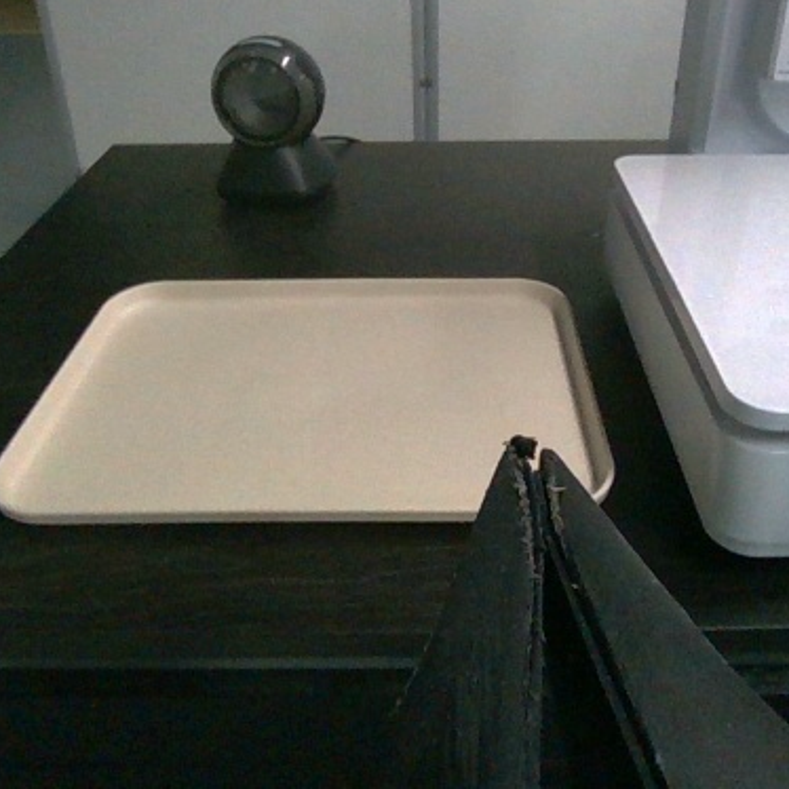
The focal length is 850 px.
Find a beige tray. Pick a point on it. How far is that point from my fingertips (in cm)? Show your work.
Where the fingertips would meet: at (526, 491), depth: about 10.0 cm
Beige tray: at (273, 399), depth: about 47.6 cm
Ahead = object depth - fingertip depth = 47.6 - 10.0 = 37.6 cm
Right of the fingertips: about -10.9 cm
Down from the fingertips: about 3.4 cm
Distance = sqrt(ahead^2 + right^2 + down^2) = sqrt(37.6^2 + (-10.9)^2 + 3.4^2) = 39.3 cm
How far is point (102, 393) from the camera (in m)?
0.48
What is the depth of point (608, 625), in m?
0.07
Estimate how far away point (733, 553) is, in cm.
37.3
